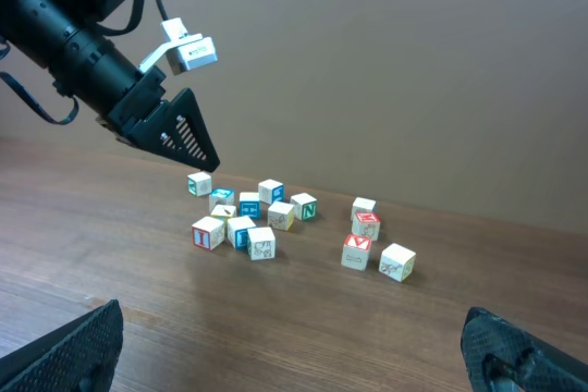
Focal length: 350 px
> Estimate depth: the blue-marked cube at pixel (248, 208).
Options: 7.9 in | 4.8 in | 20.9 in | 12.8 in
20.9 in
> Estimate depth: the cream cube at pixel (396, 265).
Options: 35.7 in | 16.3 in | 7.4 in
16.3 in
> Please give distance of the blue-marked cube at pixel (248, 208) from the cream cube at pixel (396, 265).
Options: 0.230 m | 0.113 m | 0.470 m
0.230 m
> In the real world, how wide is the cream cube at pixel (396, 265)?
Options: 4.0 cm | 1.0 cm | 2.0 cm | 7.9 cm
4.0 cm
